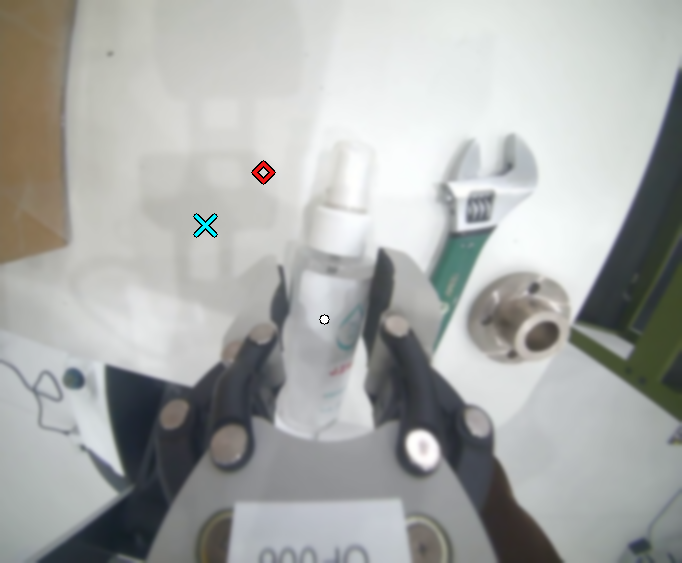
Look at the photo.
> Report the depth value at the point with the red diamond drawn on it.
about 13.3 centimeters
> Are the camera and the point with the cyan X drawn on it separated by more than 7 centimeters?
yep
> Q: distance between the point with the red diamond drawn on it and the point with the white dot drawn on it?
about 8.3 centimeters
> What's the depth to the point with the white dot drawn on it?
about 11.0 centimeters
